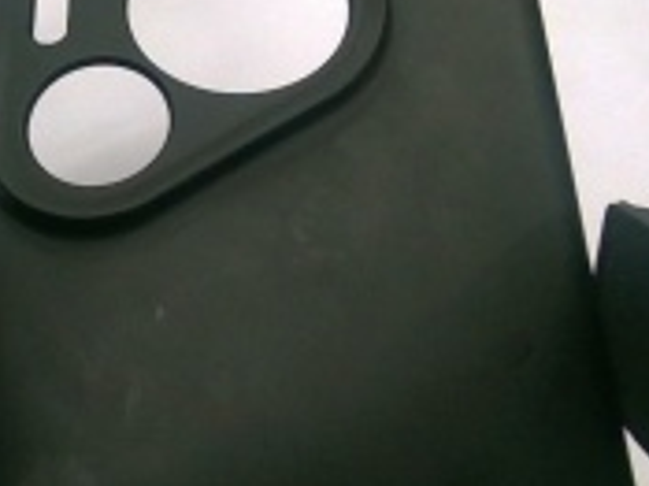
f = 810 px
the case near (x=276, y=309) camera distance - 3.3 in.
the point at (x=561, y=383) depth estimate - 3.4 in.
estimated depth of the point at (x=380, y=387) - 3.3 in.
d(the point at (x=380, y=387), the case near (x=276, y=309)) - 0.5 in.
